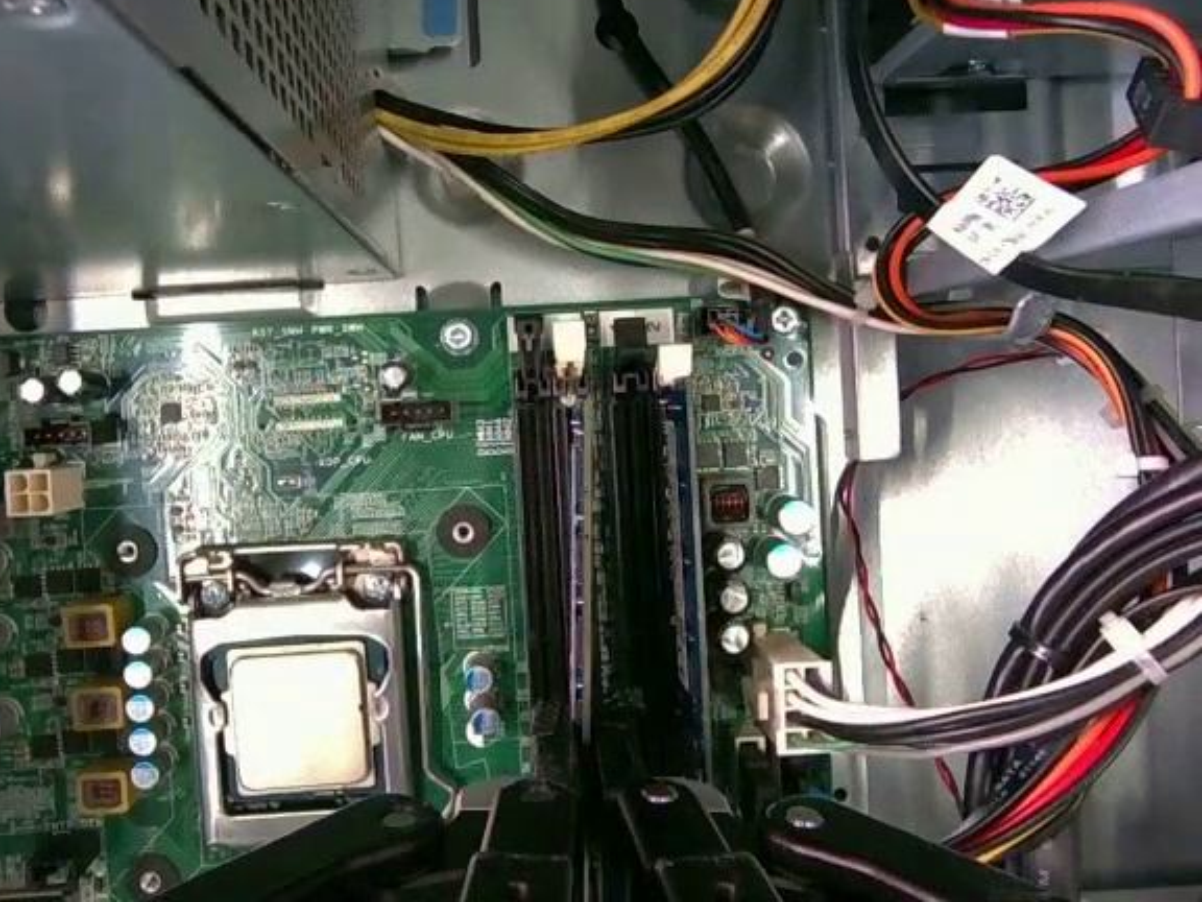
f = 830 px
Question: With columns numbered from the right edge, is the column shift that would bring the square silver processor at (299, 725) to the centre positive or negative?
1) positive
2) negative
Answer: 2) negative

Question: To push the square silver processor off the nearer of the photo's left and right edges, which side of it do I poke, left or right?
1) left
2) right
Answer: 2) right

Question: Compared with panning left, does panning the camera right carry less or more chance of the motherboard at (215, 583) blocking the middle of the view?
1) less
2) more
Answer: 1) less

